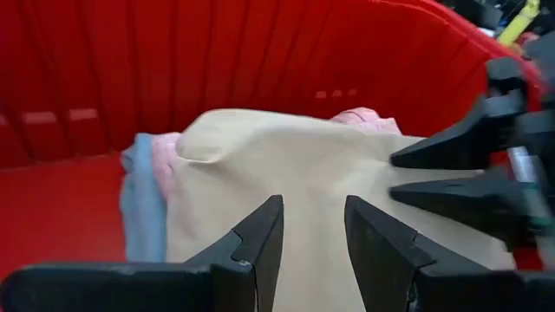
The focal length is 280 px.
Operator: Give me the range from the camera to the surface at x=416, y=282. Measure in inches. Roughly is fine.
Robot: 2 inches
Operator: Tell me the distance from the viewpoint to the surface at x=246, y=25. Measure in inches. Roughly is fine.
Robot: 10 inches
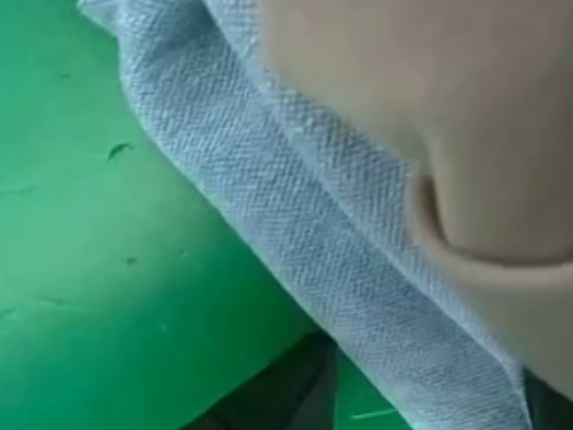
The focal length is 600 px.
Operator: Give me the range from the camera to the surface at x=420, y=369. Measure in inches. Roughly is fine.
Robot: 4 inches
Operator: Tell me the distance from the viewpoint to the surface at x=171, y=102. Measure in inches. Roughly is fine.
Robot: 4 inches
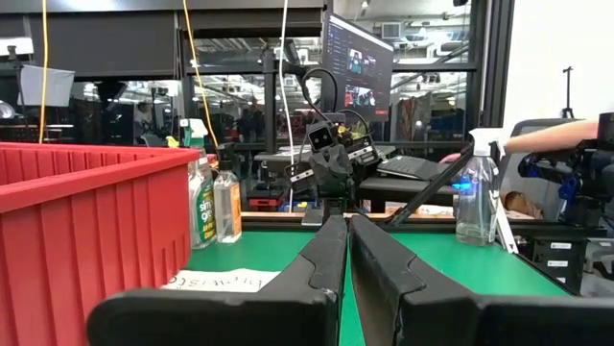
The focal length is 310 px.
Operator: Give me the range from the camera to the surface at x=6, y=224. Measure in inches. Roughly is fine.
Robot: 9 inches
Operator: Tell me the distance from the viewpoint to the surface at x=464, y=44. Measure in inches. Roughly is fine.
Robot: 137 inches
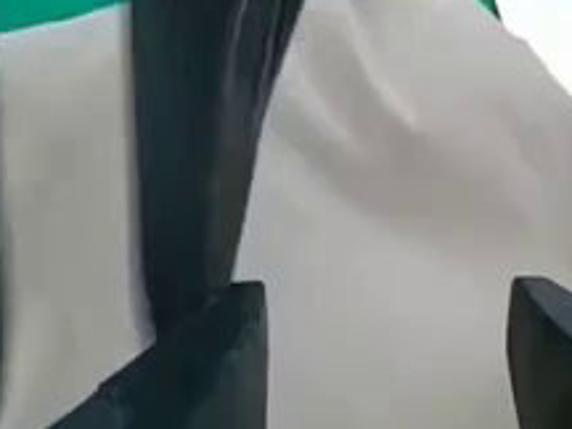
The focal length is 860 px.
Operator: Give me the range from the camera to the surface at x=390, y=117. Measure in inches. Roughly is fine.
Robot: 13 inches
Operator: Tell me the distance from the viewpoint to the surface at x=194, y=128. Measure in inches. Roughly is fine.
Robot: 4 inches
